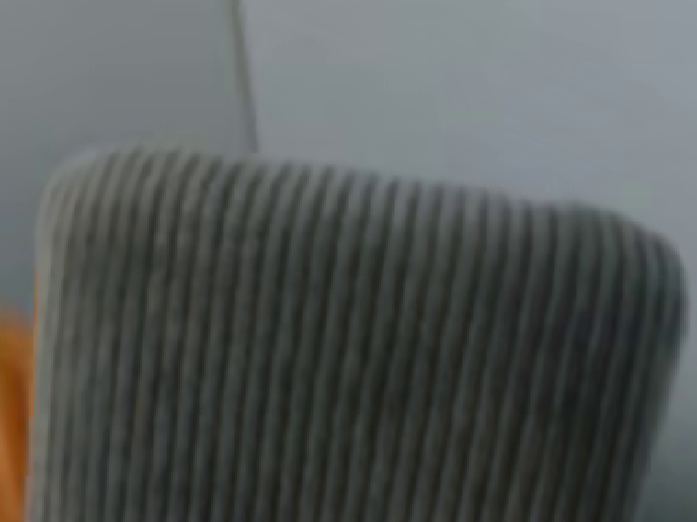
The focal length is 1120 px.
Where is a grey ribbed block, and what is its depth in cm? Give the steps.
Position in the image: (354, 480)
Edge pixels: (31, 483), (635, 511)
Span in the image = √((635 − 31)² + (511 − 483)²) = 605 px
Physical span ≈ 4.8 cm
Depth = focal length × physical span ÷ span in the image = 1120 × 4.8 ÷ 605 = 8.9 cm
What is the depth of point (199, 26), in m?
0.52
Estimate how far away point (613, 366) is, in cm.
8.5
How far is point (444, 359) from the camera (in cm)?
8.5
